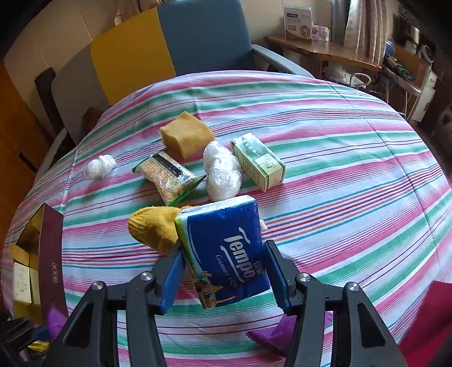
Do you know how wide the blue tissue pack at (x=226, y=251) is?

48 mm

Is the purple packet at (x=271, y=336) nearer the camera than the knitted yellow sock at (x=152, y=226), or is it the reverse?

the purple packet

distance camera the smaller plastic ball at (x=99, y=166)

244 mm

